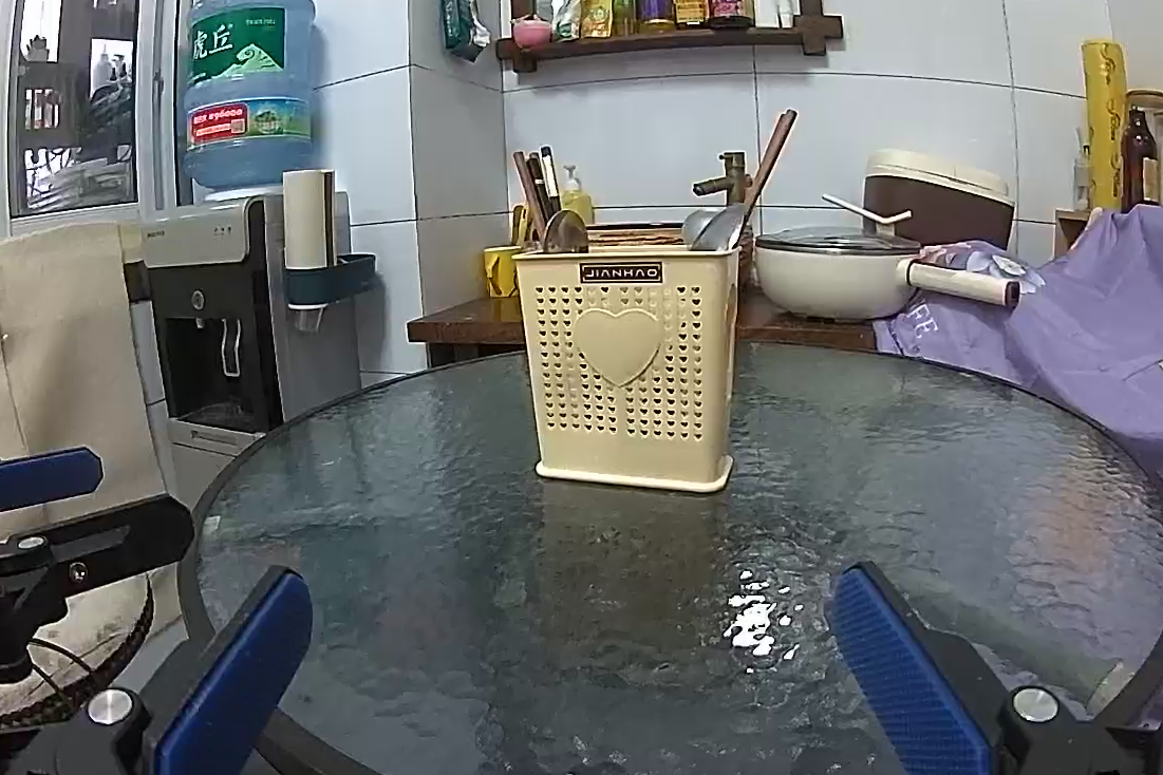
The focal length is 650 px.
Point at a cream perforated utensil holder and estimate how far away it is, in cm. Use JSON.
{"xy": [632, 374], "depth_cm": 41.2}
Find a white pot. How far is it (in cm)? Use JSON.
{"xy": [825, 279], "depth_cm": 91.5}
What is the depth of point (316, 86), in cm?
115.6
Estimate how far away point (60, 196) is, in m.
0.97
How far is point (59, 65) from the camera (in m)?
0.90
